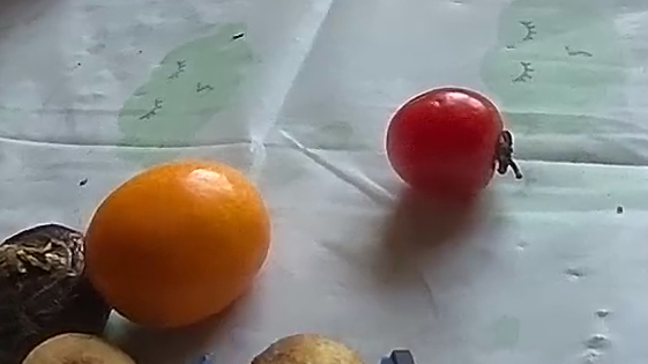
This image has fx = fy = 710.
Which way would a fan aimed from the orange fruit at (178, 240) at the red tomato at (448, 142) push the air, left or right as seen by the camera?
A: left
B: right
B
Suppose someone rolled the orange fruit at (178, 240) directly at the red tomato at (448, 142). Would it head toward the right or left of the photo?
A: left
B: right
B
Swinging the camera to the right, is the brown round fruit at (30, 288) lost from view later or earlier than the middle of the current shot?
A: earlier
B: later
A
